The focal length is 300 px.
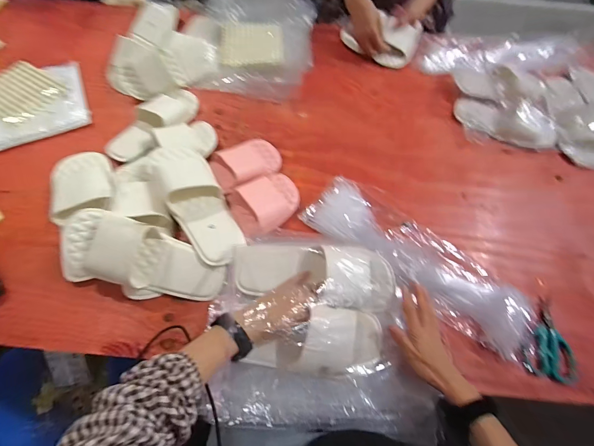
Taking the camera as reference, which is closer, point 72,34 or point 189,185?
point 189,185

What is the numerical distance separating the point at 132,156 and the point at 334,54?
0.571 metres

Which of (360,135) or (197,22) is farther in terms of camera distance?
(197,22)

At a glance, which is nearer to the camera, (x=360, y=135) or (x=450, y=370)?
(x=450, y=370)

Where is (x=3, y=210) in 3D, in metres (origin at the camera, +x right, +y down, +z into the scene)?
(-0.597, -0.025, 0.617)

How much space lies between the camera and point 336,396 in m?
0.477

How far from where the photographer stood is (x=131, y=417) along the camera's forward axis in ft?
0.943

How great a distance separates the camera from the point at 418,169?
2.183 ft

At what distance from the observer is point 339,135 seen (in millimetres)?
738

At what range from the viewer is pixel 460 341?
54.1cm

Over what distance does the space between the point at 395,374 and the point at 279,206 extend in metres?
0.361

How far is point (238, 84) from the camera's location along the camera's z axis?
29.29 inches

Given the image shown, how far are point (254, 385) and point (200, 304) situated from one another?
167mm

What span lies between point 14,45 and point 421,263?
115.3cm

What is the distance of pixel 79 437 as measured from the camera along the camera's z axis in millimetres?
295

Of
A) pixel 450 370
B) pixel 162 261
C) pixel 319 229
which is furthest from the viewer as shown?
pixel 319 229

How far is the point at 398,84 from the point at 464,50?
0.651 feet

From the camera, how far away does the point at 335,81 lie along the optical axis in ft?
2.573

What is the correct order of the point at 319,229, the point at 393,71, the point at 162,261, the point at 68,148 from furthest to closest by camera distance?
the point at 393,71, the point at 68,148, the point at 319,229, the point at 162,261

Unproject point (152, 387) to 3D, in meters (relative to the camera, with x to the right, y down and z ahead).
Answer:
(-0.157, 0.179, 0.329)

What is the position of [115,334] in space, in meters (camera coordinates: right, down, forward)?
(-0.316, 0.194, 0.528)

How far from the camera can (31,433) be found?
2.410 feet

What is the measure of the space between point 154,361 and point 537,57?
1.114 meters
